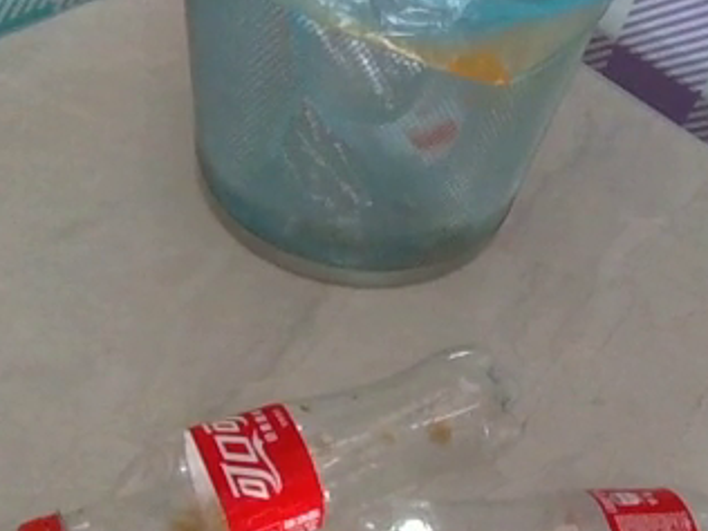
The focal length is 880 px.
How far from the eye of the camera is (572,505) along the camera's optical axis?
15.72 inches

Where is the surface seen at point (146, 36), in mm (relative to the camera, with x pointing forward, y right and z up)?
(668, -154, 170)

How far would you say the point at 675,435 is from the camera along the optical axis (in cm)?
49.8

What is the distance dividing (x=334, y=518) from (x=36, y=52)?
0.41 m

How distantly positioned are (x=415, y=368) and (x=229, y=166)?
162 mm

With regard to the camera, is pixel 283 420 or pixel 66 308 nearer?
pixel 283 420

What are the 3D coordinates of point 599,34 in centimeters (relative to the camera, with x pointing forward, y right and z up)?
(78.1, 21.7, 20.3)

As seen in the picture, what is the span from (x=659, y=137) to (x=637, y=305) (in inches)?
6.99

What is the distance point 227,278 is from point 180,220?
0.06 m

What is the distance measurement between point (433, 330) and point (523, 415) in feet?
0.24

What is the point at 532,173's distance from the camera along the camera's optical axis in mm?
626

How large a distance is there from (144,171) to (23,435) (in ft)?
0.65

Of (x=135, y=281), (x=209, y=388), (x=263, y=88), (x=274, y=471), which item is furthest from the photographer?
(x=135, y=281)

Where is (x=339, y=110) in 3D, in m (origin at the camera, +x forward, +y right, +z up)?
(0.445, -0.007, 0.077)

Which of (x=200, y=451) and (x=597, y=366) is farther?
(x=597, y=366)

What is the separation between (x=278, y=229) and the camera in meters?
0.52

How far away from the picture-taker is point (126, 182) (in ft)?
1.87

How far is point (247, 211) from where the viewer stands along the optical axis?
525mm

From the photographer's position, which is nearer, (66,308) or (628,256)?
(66,308)

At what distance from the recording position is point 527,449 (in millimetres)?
480

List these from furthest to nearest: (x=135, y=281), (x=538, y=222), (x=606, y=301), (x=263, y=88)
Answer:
1. (x=538, y=222)
2. (x=606, y=301)
3. (x=135, y=281)
4. (x=263, y=88)

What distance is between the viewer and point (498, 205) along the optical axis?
20.95 inches

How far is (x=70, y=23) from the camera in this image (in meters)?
0.67
